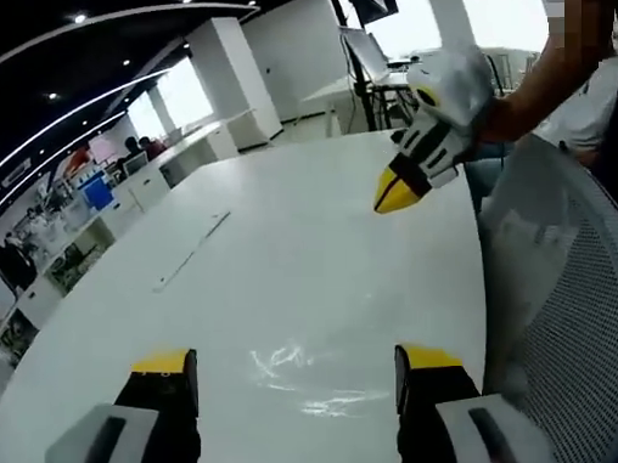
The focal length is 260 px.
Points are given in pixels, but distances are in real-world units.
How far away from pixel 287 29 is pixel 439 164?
504.7cm

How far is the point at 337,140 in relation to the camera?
0.871 meters

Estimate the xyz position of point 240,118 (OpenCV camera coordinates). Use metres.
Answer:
(-1.093, -1.833, 3.795)

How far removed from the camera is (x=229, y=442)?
0.209 meters

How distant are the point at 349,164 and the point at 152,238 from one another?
655 millimetres

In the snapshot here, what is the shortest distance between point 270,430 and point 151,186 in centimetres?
267.1

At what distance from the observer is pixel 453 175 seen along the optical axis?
0.227 m

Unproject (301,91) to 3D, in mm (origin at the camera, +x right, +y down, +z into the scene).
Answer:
(-122, -2643, 4385)

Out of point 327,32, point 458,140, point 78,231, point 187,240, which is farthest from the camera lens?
point 327,32

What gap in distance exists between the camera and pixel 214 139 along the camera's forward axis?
10.068 ft

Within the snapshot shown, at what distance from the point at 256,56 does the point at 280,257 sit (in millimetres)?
5204

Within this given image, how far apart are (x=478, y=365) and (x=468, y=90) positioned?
0.265 m

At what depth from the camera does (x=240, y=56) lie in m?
3.566

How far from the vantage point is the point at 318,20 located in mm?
3427

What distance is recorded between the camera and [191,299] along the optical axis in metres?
0.435

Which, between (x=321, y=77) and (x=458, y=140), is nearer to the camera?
(x=458, y=140)

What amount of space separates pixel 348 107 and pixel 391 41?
7.576ft

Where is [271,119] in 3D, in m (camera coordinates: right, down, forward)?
(-0.638, -1.977, 4.235)

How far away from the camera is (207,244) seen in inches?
22.63

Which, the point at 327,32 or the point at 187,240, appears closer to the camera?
the point at 187,240

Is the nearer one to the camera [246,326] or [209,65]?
[246,326]

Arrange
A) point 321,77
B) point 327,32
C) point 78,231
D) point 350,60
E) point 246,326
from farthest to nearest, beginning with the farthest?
1. point 321,77
2. point 327,32
3. point 78,231
4. point 350,60
5. point 246,326

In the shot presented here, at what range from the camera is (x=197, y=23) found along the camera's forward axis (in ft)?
10.100
